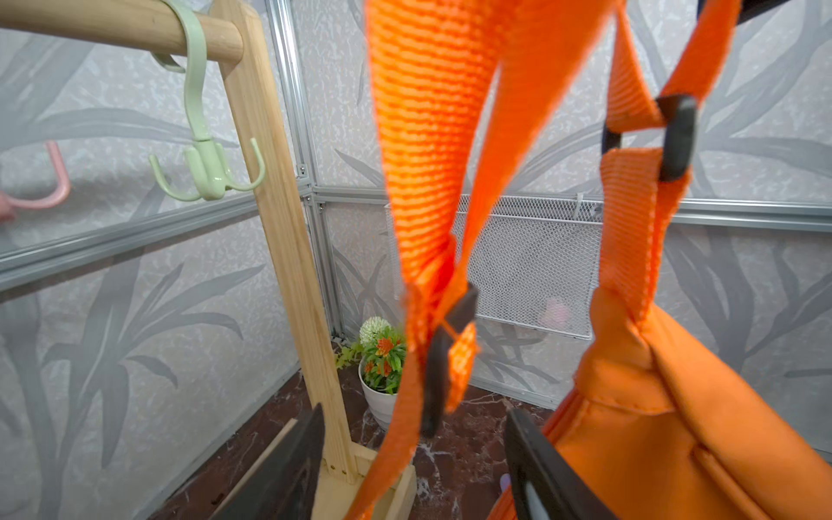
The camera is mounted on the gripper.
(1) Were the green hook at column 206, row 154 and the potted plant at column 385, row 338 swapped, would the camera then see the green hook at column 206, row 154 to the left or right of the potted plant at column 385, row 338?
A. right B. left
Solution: A.
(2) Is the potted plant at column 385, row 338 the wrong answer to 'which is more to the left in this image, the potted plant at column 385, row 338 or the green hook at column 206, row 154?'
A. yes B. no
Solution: A.
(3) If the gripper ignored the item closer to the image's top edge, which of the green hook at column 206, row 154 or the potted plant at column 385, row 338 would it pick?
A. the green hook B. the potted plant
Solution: B.
